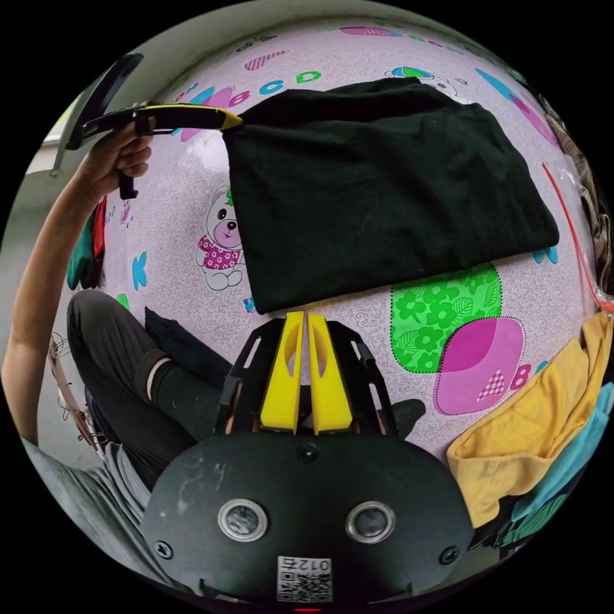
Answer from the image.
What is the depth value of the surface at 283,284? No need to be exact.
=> Around 21 cm
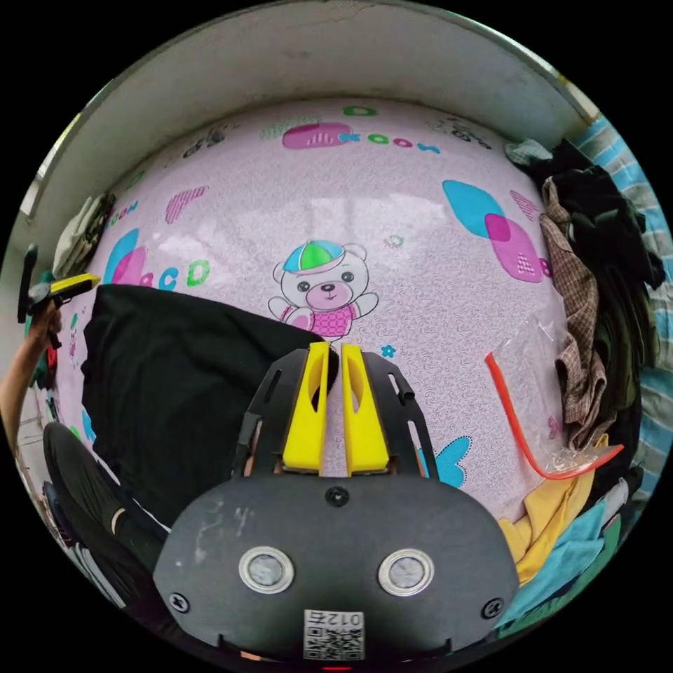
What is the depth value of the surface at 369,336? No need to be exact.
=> Around 23 cm
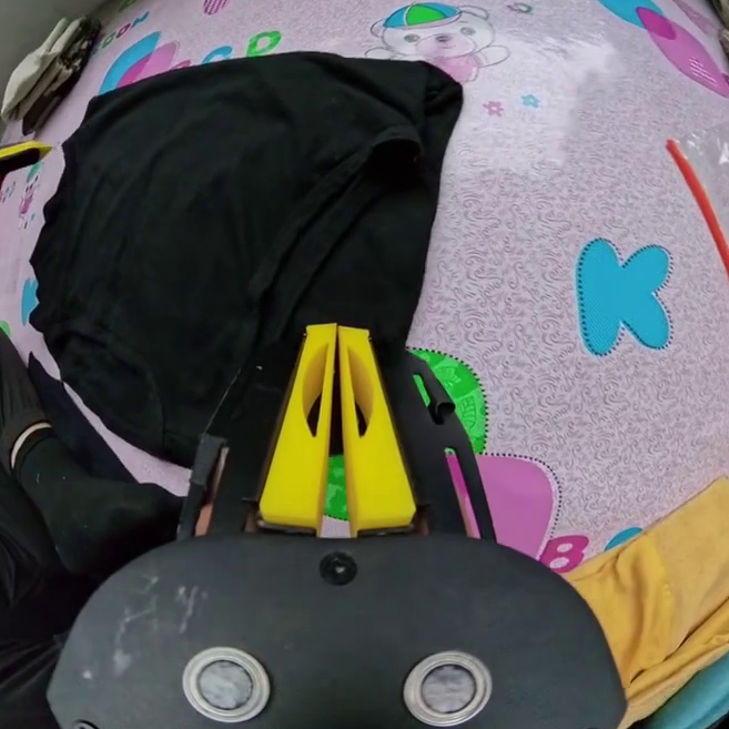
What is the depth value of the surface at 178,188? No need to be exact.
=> Around 24 cm
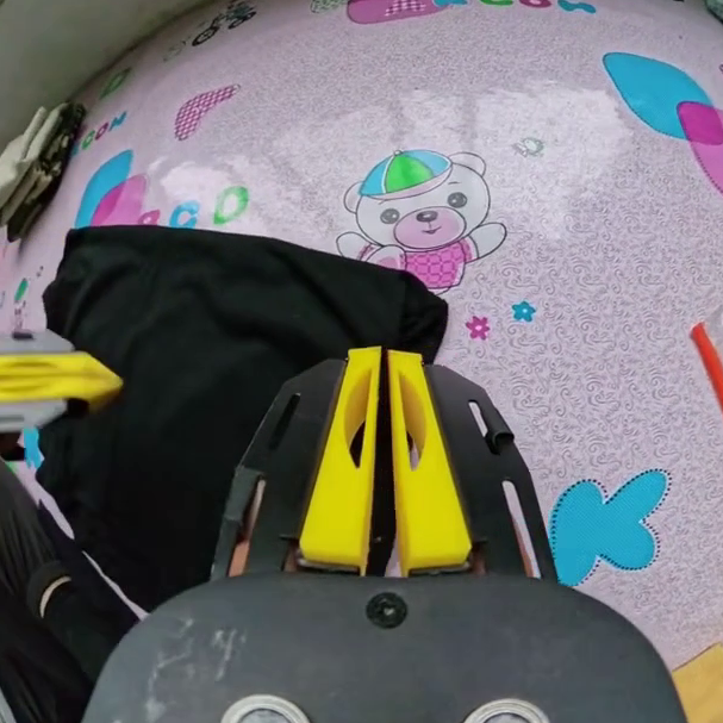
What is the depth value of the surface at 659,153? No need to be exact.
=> Around 19 cm
